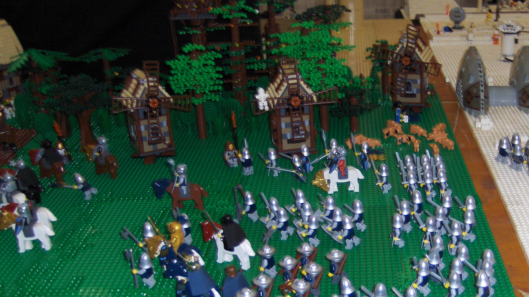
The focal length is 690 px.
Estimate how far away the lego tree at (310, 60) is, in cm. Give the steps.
Endpoints: (274, 47), (350, 47)
Physical span: about 14.2 cm
Span in the image = 350 - 274 = 76 px
Distance = focal length * physical span / span in the image = 690 * 14.2 / 76 = 128.9 cm
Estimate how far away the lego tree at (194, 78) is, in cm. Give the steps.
Endpoints: (195, 43), (196, 105)
Physical span: about 11.6 cm
Span in the image = sqrt((196 - 195)^2 + (105 - 43)^2) = 62 px
Distance = focal length * physical span / span in the image = 690 * 11.6 / 62 = 129.1 cm
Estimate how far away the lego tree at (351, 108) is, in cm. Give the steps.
Endpoints: (367, 78), (340, 117)
Physical span: about 9.1 cm
Span in the image = sqrt((367 - 340)^2 + (117 - 78)^2) = 47 px
Distance = focal length * physical span / span in the image = 690 * 9.1 / 47 = 133.6 cm
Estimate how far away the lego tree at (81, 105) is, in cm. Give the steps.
Endpoints: (53, 86), (96, 142)
Physical span: about 12.9 cm
Span in the image = sqrt((96 - 53)^2 + (142 - 86)^2) = 71 px
Distance = focal length * physical span / span in the image = 690 * 12.9 / 71 = 125.4 cm
